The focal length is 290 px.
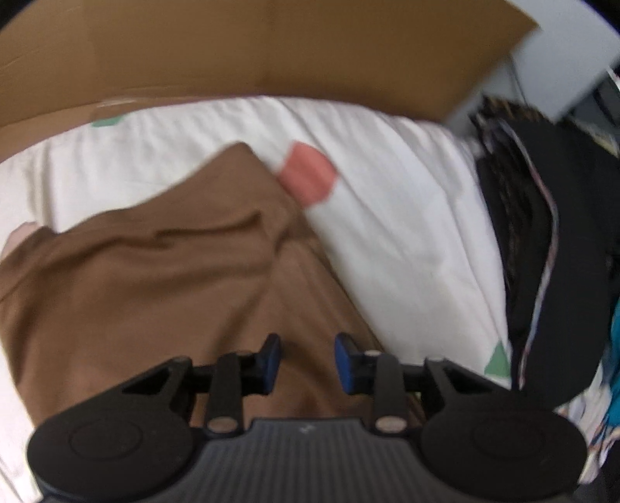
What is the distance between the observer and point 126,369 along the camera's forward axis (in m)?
0.147

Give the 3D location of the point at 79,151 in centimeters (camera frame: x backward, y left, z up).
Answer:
(-19.5, 22.0, 12.0)

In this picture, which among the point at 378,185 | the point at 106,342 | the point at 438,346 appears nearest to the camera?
the point at 106,342

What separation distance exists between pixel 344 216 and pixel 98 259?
0.626ft

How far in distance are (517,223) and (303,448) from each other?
280mm

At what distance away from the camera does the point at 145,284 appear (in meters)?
0.161

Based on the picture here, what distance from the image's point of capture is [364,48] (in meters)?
0.200

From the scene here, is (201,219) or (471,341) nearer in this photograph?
(201,219)

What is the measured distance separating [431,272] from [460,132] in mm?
207

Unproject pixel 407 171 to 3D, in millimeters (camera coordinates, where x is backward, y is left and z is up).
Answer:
(-255, -98, 100)

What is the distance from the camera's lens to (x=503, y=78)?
0.209 meters

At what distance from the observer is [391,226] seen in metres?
0.237

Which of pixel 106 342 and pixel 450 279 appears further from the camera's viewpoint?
pixel 450 279

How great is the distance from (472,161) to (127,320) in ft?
1.238

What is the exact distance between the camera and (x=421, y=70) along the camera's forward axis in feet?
0.709

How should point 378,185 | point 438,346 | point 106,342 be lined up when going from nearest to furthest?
point 106,342, point 438,346, point 378,185

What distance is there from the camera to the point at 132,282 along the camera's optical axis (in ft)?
0.523

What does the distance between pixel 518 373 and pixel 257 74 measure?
390 mm

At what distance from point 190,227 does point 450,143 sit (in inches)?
11.51

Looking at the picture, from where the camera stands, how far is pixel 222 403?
0.069 metres

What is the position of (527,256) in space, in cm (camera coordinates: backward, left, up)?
(-19.9, -19.5, 1.6)

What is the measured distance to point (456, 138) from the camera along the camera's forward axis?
0.293 meters

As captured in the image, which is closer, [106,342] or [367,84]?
[106,342]
